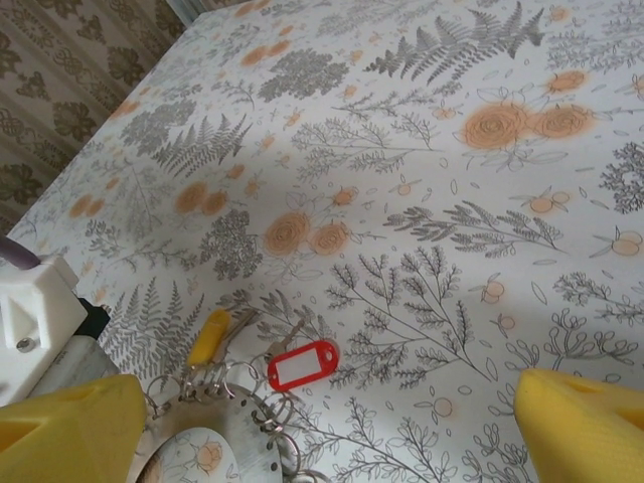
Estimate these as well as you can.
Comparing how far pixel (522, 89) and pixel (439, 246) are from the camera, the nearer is pixel (439, 246).
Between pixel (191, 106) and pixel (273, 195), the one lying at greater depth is pixel (191, 106).
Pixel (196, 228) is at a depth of 37 cm.
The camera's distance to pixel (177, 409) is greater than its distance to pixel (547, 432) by 18 cm.
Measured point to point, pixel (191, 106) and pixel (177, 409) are 41 cm apart.
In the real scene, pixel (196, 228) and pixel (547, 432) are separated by 34 cm, point to point.
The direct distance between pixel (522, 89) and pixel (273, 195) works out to 21 cm.
